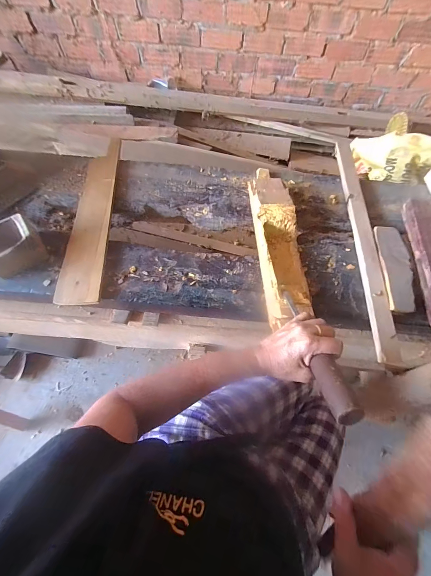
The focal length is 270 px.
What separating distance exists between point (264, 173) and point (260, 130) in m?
0.876

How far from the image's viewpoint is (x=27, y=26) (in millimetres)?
1213

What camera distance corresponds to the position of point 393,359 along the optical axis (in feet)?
1.617

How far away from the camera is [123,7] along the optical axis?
1154mm

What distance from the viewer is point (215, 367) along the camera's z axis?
1.271 feet

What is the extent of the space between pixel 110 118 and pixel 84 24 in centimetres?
51.6

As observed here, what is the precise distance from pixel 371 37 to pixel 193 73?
81.0cm

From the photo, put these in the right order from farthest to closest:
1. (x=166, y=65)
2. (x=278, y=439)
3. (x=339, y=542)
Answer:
(x=166, y=65)
(x=278, y=439)
(x=339, y=542)

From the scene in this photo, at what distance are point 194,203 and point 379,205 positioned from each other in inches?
18.27

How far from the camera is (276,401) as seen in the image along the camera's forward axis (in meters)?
0.560

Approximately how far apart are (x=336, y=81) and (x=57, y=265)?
5.097 feet

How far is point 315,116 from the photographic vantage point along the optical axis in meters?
1.337

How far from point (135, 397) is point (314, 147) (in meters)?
1.512

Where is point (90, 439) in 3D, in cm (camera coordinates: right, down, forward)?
(-11.2, 13.6, 24.3)

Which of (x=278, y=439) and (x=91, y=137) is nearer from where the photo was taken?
(x=278, y=439)

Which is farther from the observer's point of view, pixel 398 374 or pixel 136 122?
pixel 136 122

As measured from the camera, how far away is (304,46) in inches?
48.74

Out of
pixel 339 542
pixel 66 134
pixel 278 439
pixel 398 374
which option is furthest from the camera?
pixel 66 134

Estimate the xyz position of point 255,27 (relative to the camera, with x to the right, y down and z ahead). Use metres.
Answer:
(0.174, -1.138, 1.185)

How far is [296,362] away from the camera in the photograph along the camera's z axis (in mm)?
375

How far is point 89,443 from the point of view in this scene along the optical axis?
23.6 cm

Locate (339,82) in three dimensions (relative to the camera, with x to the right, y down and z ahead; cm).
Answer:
(61.6, -101.9, 134.5)

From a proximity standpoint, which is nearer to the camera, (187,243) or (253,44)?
(187,243)
